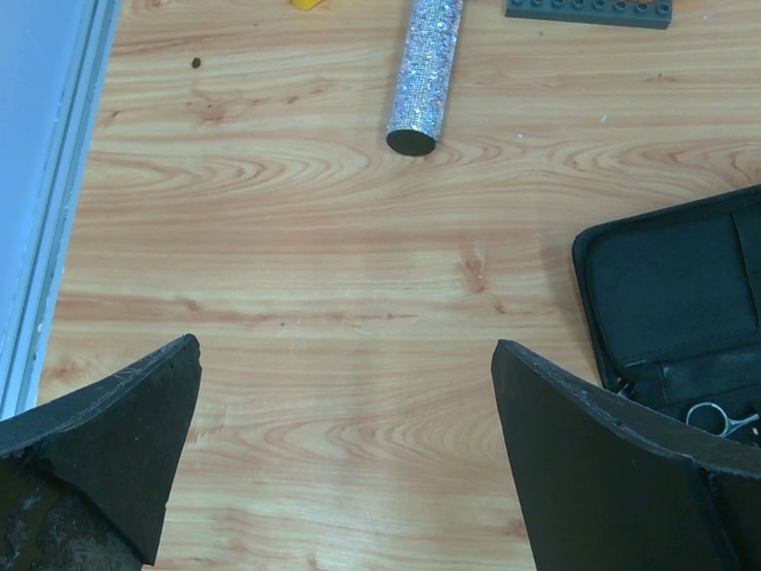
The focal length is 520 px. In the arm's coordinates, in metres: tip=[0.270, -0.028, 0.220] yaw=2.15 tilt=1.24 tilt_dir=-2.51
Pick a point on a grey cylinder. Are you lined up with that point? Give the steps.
Grey cylinder: at (434, 26)
Spot straight below the gripper: (387, 421)
Gap right in the picture ≈ 0.042 m
Gap up in the picture ≈ 0.287 m
Picture right, in the arm's axes = (cos(yaw), sin(yaw)) = (cos(2.15), sin(2.15)) = (-0.547, 0.837)
Picture up, in the arm's axes = (-sin(yaw), cos(yaw)) = (-0.837, -0.547)
Move = gap right * picture right + gap up * picture up = 0.042 * (-0.547, 0.837) + 0.287 * (-0.837, -0.547) = (-0.263, -0.122) m
Target = tip + move = (0.270, -0.028) + (-0.263, -0.122) = (0.007, -0.150) m
Length of the move = sqrt((-0.263)^2 + (-0.122)^2) = 0.290 m
Lined up (within 0.02 m)? 0.290 >= 0.02, so no
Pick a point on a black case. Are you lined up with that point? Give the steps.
Black case: at (710, 276)
Spot straight below the gripper: (387, 421)
Gap right in the picture ≈ 0.206 m
Gap up in the picture ≈ 0.085 m
Picture right, in the arm's axes = (cos(yaw), sin(yaw)) = (cos(2.15), sin(2.15)) = (-0.547, 0.837)
Picture up, in the arm's axes = (-sin(yaw), cos(yaw)) = (-0.837, -0.547)
Move = gap right * picture right + gap up * picture up = 0.206 * (-0.547, 0.837) + 0.085 * (-0.837, -0.547) = (-0.184, 0.126) m
Target = tip + move = (0.270, -0.028) + (-0.184, 0.126) = (0.086, 0.098) m
Length of the move = sqrt((-0.184)^2 + 0.126^2) = 0.223 m
Lined up (within 0.02 m)? 0.223 >= 0.02, so no
